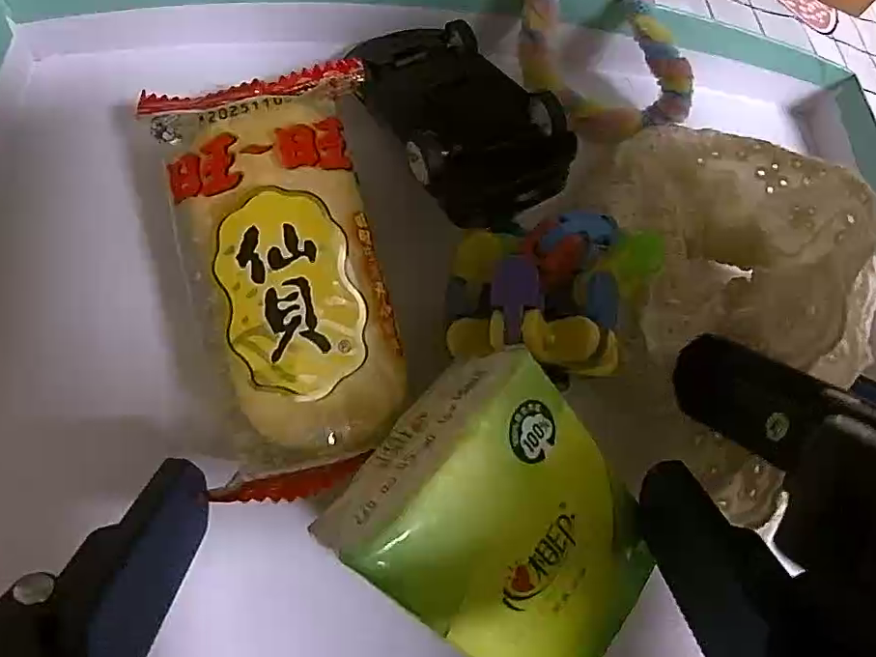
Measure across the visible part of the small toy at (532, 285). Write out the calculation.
Physical size ≈ 3.7 cm
Edges: (452, 273), (630, 300)
Size in the image = √((630 − 452)² + (300 − 273)²) = 180 px
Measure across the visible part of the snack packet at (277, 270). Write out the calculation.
Physical size ≈ 3.8 cm
Edges: (191, 285), (376, 255)
Size in the image = √((376 − 191)² + (285 − 255)²) = 187 px
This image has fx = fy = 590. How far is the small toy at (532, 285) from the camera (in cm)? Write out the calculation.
Distance = focal length × physical size / size in the image = 590 × 3.7 / 180 = 12.1 cm
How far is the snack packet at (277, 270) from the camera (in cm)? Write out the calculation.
Distance = focal length × physical size / size in the image = 590 × 3.8 / 187 = 12.0 cm
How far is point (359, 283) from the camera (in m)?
0.11
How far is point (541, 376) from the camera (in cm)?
9.6
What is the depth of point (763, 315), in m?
0.12
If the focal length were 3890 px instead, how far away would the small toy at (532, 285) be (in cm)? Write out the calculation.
Distance = focal length × physical size / size in the image = 3890 × 3.7 / 180 = 80.0 cm
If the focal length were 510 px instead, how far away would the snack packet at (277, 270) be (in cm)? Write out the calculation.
Distance = focal length × physical size / size in the image = 510 × 3.8 / 187 = 10.4 cm
